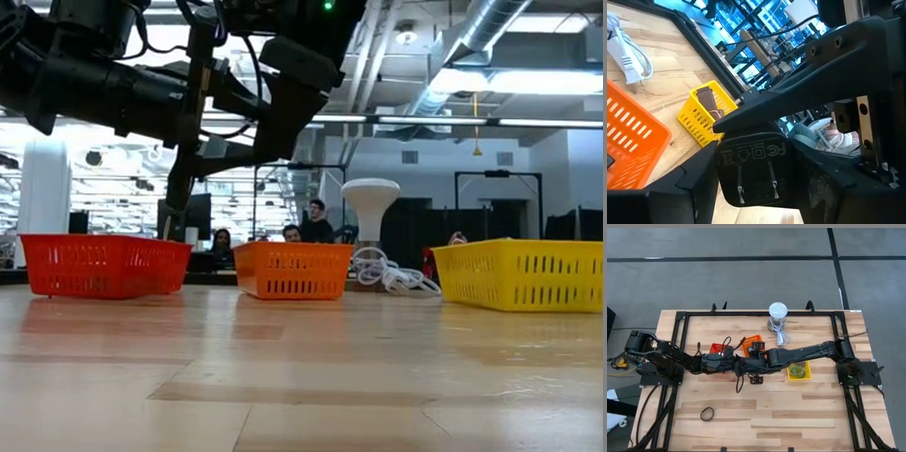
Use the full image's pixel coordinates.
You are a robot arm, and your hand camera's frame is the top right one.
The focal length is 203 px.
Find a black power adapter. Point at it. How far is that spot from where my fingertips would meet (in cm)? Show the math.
Where the fingertips would meet: pixel (754, 149), depth ~ 11.0 cm
Black power adapter: pixel (754, 163), depth ~ 8.8 cm
Ahead = object depth - fingertip depth = 8.8 - 11.0 = -2.2 cm
Right of the fingertips ~ -0.2 cm
Down from the fingertips ~ 0.2 cm
Straight-line distance = sqrt(ahead**2 + right**2 + down**2) = sqrt((-2.2)**2 + (-0.2)**2 + 0.2**2) = 2.2 cm
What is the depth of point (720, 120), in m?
0.10
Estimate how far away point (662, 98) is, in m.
0.34
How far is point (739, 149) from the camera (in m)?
0.09
